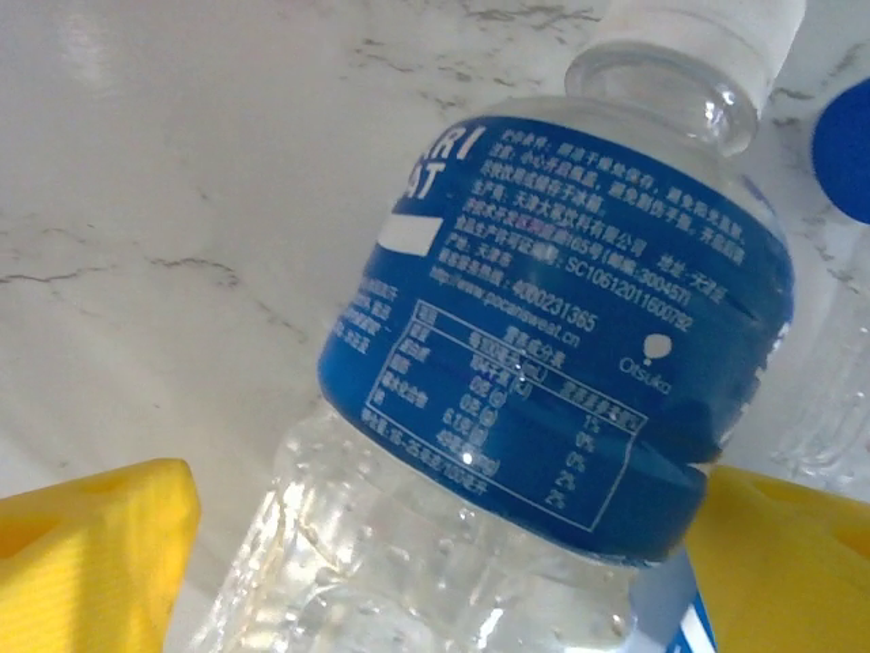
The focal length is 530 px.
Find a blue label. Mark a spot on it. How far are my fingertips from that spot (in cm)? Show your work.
Where the fingertips would meet: pixel (438, 490), depth ~ 9.5 cm
Blue label: pixel (553, 339), depth ~ 6.3 cm
Ahead = object depth - fingertip depth = 6.3 - 9.5 = -3.2 cm
Right of the fingertips ~ 1.3 cm
Down from the fingertips ~ -2.8 cm
Distance = sqrt(ahead**2 + right**2 + down**2) = sqrt((-3.2)**2 + 1.3**2 + (-2.8)**2) = 4.4 cm
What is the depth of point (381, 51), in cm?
11.5
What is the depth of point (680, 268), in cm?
6.4
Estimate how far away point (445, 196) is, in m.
0.071
